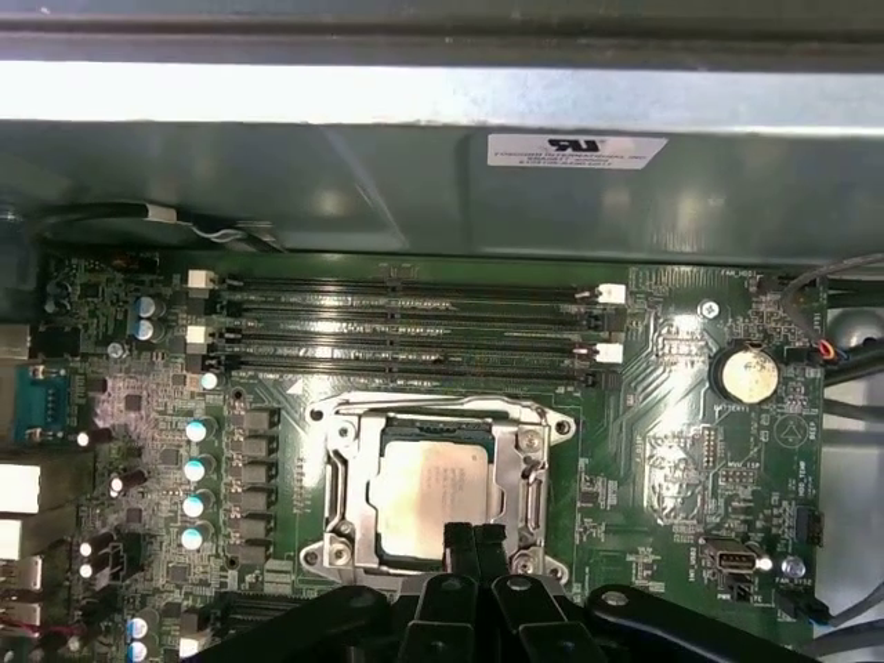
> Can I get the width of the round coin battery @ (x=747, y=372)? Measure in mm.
24 mm.
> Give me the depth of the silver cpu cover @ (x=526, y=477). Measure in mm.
202 mm.
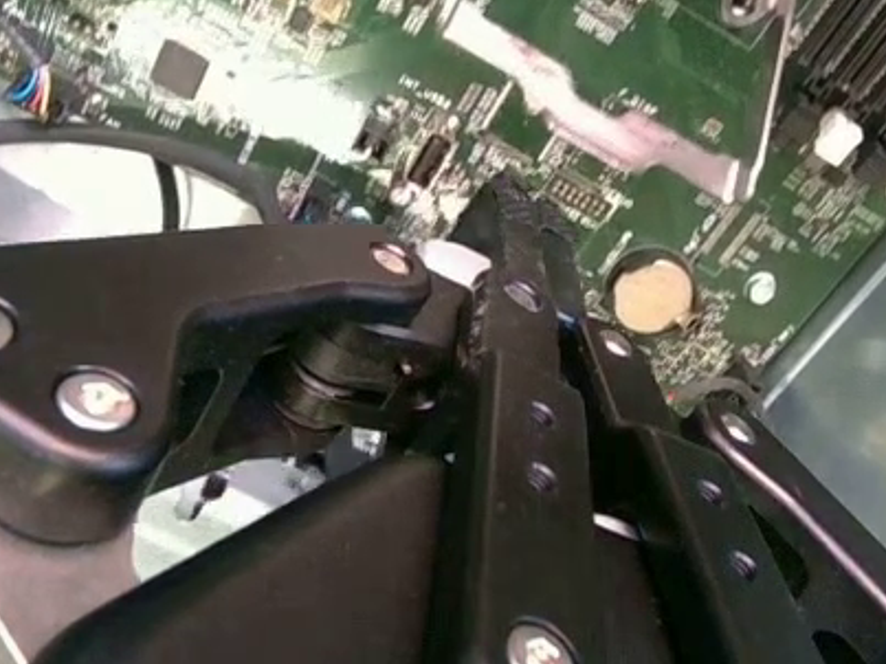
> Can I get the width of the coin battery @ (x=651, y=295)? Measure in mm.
21 mm.
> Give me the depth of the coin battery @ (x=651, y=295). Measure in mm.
212 mm.
